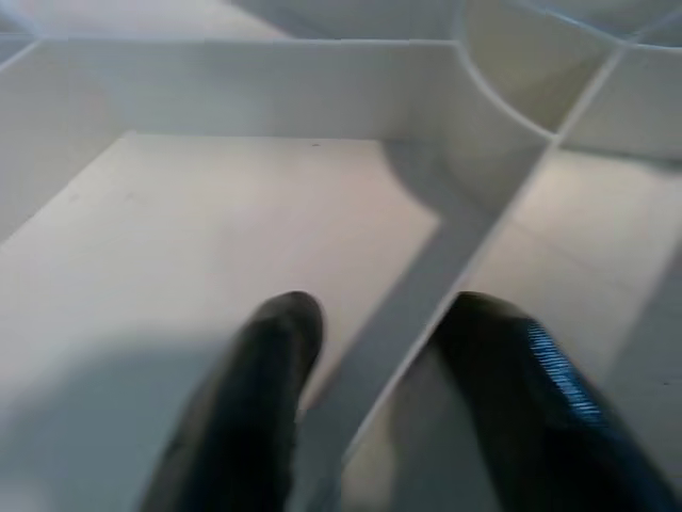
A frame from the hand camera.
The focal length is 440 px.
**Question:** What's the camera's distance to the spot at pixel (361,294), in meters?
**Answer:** 0.111 meters.

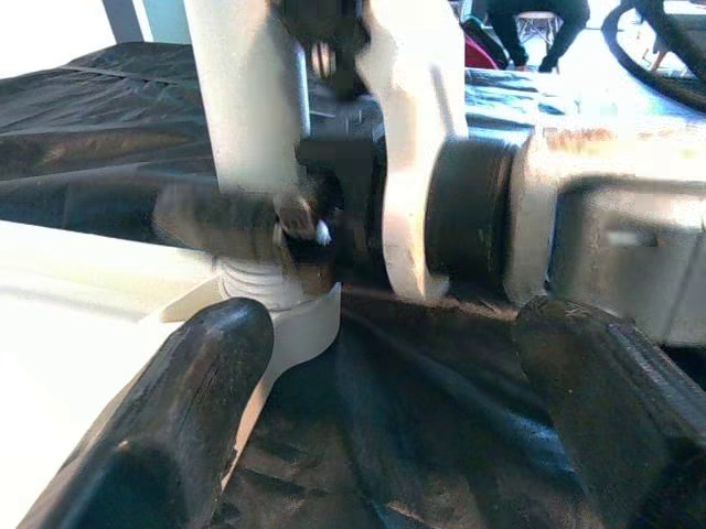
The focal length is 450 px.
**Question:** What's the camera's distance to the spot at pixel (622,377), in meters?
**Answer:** 0.067 meters.

